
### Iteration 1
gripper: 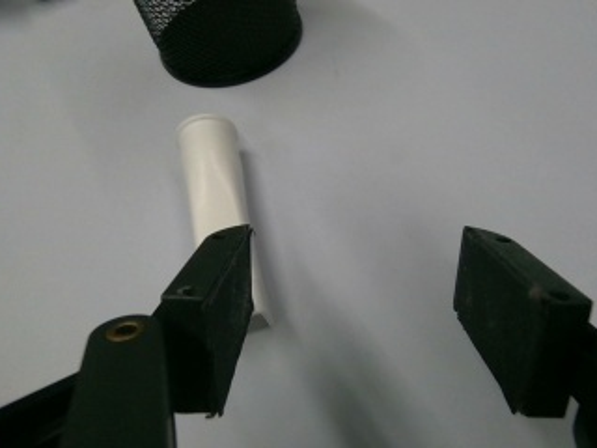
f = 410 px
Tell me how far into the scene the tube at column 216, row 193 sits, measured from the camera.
Looking through the camera, the tube at column 216, row 193 is about 0.154 meters away.

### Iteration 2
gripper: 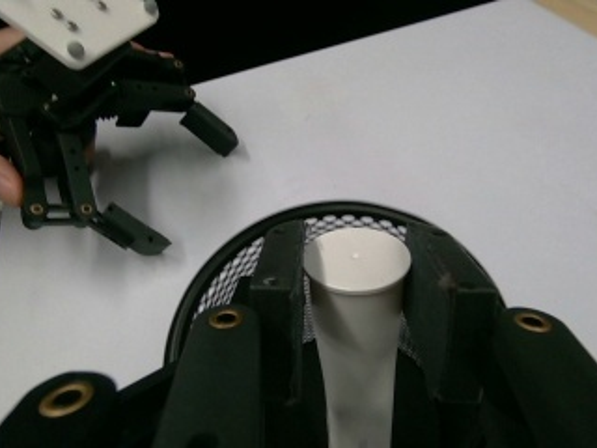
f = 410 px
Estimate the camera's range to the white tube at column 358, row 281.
From the lens, the white tube at column 358, row 281 is about 0.090 meters away.
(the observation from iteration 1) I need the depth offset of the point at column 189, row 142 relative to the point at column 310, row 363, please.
Seen from the camera, the point at column 189, row 142 lies further off than the point at column 310, row 363 by about 0.026 meters.
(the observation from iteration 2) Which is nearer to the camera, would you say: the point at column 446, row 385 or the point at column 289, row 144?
Between the point at column 446, row 385 and the point at column 289, row 144, the one closer to the camera is the point at column 446, row 385.
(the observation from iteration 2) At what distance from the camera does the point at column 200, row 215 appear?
The z-distance from the camera to the point at column 200, row 215 is 0.273 meters.
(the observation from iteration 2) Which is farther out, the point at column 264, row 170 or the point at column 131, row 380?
Comparing how far the point at column 264, row 170 and the point at column 131, row 380 are from the camera, the farther is the point at column 264, row 170.
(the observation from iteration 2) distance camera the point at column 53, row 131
Along the camera's viewing axis, the point at column 53, row 131 is 0.227 meters out.
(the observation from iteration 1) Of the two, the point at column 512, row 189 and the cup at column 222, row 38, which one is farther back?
Given the point at column 512, row 189 and the cup at column 222, row 38, the farther one from the lens is the cup at column 222, row 38.
